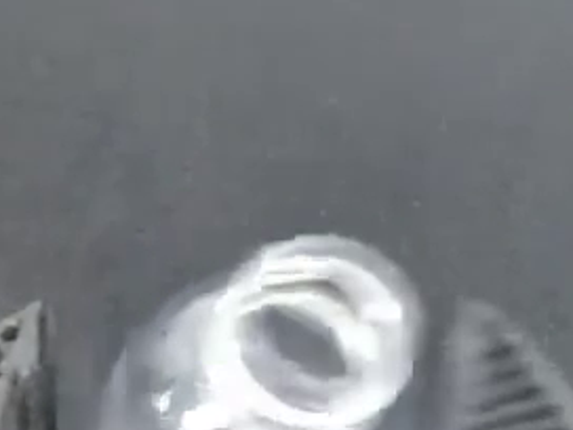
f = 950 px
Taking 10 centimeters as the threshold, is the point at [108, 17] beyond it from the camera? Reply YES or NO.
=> YES.
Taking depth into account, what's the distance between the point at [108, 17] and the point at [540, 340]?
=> 13.4 centimeters.
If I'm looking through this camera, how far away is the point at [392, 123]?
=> 25.5 centimeters.
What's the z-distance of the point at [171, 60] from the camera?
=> 24.8 centimeters.
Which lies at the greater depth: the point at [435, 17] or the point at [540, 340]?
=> The point at [435, 17].
